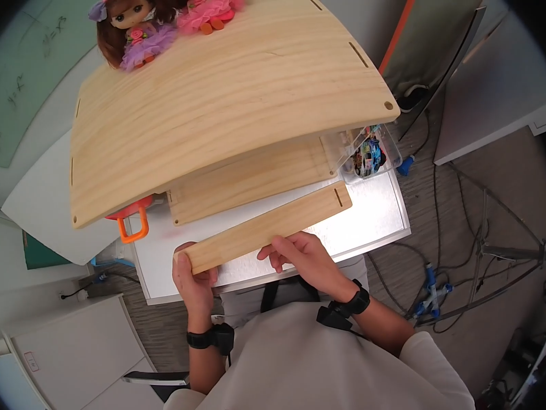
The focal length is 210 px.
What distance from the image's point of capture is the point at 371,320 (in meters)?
0.29

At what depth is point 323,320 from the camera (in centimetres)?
29.3

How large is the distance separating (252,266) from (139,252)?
0.30m

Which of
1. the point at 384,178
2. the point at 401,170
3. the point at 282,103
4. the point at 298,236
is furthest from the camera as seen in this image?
the point at 401,170

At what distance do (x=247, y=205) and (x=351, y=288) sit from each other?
0.23 meters

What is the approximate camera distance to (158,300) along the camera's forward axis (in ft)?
1.23

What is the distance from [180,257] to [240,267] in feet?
0.38

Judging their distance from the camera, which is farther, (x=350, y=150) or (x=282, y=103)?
(x=350, y=150)

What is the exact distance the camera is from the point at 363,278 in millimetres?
507

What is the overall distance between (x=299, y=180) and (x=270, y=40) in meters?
0.25

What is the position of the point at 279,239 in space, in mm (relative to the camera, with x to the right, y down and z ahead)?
(10, 49, 292)

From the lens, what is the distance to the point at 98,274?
39.62 inches

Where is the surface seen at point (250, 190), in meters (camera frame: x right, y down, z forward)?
(-0.040, -0.025, 0.372)

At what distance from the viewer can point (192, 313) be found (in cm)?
30.9

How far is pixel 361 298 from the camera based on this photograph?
0.948 feet

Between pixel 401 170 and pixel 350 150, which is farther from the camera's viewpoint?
pixel 401 170

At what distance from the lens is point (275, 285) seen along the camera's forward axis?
1.655 ft

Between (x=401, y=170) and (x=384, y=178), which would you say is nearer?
(x=384, y=178)

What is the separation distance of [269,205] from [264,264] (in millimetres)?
107

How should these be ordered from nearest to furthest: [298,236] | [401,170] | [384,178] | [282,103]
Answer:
[282,103] → [298,236] → [384,178] → [401,170]

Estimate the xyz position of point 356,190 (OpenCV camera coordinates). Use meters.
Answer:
(0.155, -0.028, 0.367)

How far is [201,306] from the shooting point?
30.3 cm

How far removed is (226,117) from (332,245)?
30.0cm
